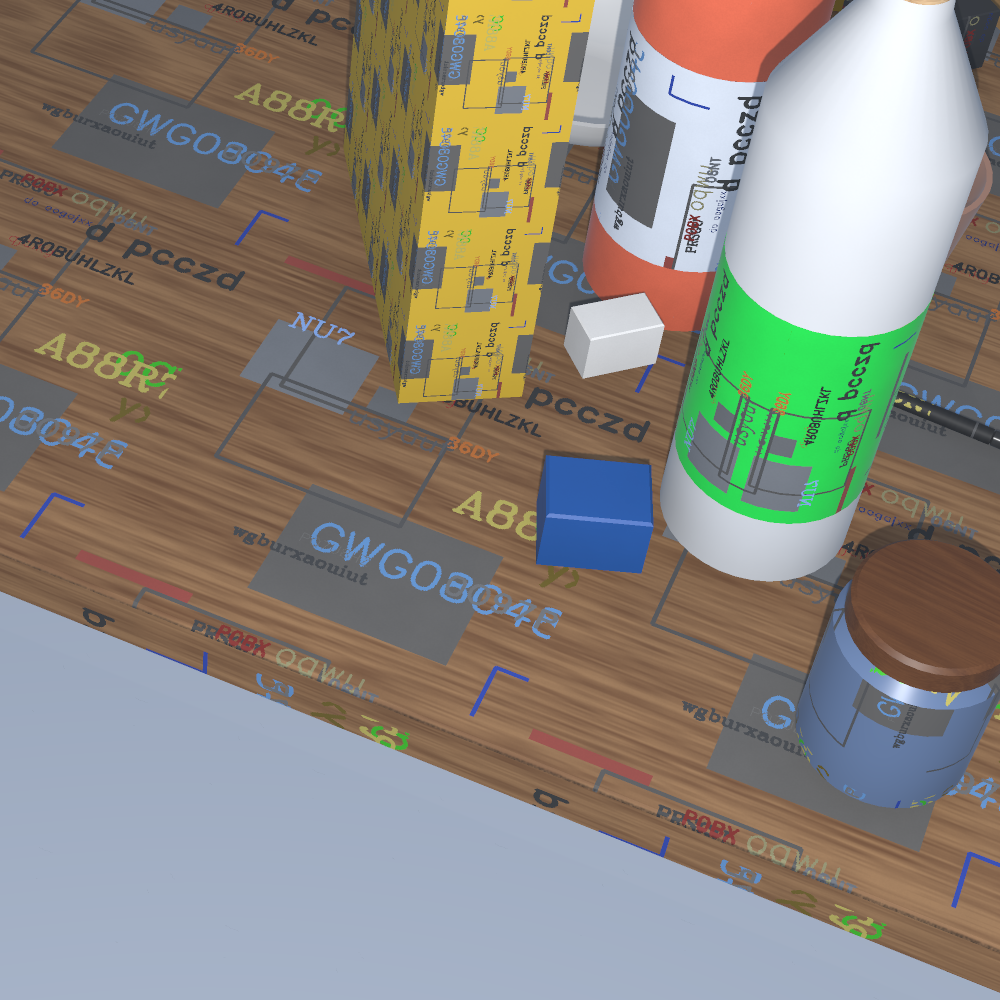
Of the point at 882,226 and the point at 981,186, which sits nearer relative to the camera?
the point at 882,226

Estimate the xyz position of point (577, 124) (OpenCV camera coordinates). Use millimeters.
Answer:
(39, -189, 1162)

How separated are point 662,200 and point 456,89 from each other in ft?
0.545

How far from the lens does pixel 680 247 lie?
109.0 centimetres

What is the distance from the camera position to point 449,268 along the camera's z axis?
101.5cm

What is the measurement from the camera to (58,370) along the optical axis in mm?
1064

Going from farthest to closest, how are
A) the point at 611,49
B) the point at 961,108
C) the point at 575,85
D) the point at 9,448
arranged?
the point at 611,49
the point at 9,448
the point at 575,85
the point at 961,108

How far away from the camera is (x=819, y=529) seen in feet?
3.321

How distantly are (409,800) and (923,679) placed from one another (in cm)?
102.4

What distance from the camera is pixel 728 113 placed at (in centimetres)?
102.8

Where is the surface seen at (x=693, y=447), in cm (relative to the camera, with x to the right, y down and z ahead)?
(8.4, -2.3, 100.2)

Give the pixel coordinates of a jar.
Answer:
(904, 675)

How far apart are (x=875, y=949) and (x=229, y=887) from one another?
51.4 centimetres

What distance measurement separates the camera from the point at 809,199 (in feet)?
2.864

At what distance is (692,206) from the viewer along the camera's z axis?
3.512ft

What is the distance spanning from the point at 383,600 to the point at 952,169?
1.009 ft

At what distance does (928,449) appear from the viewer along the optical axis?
3.604ft

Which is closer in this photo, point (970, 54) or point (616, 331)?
point (616, 331)
